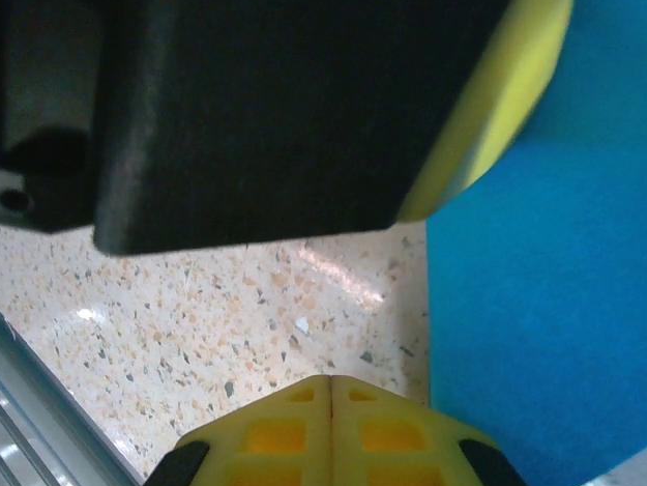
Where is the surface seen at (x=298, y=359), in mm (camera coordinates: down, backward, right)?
(31, -109, -7)

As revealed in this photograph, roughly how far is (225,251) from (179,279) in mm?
22

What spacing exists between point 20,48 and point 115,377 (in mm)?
141

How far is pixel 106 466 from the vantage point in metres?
0.17

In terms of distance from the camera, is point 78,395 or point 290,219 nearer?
point 290,219

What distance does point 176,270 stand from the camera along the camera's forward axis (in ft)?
0.42

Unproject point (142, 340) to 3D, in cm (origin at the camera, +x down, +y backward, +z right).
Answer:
(3.4, -14.1, -6.3)

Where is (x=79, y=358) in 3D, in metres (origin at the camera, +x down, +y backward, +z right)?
(0.046, -0.162, -0.098)

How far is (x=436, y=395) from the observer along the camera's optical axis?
9.0 centimetres

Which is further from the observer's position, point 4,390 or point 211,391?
point 4,390

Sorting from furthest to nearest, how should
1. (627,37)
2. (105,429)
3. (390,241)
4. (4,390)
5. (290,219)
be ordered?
(4,390) → (105,429) → (390,241) → (627,37) → (290,219)

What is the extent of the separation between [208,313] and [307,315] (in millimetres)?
36

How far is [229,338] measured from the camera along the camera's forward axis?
120 mm

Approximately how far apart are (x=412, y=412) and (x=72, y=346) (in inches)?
5.86

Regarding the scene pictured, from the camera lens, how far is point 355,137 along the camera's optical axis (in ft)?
0.14

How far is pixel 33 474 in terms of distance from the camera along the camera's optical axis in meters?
0.19

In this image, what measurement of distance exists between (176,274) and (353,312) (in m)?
0.06

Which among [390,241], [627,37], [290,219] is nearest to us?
[290,219]

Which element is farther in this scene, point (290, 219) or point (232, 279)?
point (232, 279)

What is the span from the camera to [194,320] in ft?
0.42

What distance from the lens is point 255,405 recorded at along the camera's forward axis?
7.6 cm

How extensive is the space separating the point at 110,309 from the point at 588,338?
0.15 m

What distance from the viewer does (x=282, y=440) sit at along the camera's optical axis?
0.07 meters
